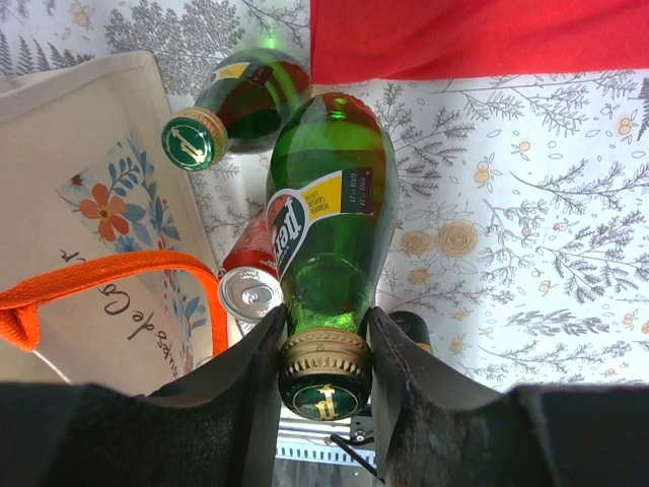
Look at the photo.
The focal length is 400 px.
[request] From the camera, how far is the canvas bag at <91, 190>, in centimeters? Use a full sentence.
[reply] The distance from the camera to the canvas bag at <91, 190> is 27.3 centimeters.
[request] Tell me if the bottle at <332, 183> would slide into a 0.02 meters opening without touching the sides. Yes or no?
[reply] No
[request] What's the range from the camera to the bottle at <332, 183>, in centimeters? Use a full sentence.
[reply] Relative to the camera, the bottle at <332, 183> sits at a depth of 16.2 centimeters.
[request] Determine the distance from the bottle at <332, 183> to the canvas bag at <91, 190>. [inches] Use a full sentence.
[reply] The actual distance between the bottle at <332, 183> and the canvas bag at <91, 190> is close to 7.9 inches.
